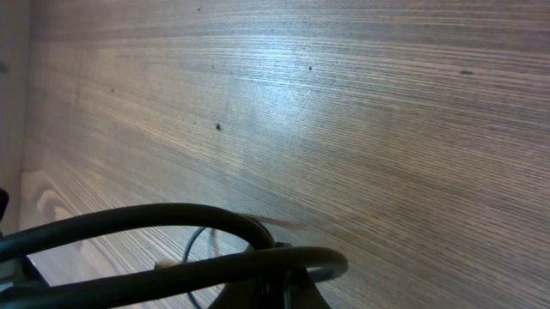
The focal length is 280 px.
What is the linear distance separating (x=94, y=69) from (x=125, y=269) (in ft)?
1.102

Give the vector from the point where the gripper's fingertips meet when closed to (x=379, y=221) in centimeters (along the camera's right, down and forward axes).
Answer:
(8.7, 2.0, 13.0)

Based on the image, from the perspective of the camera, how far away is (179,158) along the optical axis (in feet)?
1.166

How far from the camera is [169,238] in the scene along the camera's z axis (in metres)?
0.371

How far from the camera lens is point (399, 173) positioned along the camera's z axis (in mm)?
216

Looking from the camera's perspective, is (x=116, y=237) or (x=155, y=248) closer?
(x=155, y=248)

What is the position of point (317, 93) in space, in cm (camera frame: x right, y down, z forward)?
(4.1, -5.4, 25.1)

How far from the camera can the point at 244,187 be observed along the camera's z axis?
299 mm

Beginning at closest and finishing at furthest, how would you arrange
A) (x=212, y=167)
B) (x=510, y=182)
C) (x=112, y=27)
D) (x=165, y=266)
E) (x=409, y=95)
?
(x=510, y=182) → (x=409, y=95) → (x=212, y=167) → (x=165, y=266) → (x=112, y=27)

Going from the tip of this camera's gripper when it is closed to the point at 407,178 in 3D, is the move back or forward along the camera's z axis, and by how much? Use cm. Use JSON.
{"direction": "forward", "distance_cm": 11.8}

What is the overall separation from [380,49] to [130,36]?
1.189 feet

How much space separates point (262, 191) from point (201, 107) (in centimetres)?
12.7

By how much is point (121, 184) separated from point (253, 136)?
0.866ft

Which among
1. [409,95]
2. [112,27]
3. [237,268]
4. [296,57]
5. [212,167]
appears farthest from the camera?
[112,27]

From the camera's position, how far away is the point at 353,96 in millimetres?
233

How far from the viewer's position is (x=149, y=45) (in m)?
0.385

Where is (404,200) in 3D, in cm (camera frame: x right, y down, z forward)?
(10.2, 3.6, 21.4)

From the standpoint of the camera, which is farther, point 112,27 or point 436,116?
point 112,27

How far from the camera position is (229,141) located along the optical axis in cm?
30.9

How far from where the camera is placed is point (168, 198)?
14.50 inches

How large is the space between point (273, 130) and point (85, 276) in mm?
487

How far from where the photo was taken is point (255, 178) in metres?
0.291

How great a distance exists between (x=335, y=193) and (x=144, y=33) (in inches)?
13.50

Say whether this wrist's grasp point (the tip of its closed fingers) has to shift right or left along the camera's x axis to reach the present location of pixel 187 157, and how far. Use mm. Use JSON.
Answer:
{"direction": "left", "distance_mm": 105}

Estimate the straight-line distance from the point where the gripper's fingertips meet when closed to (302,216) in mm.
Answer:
172

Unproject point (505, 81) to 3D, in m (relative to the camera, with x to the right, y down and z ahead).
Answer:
(0.152, -0.047, 0.180)
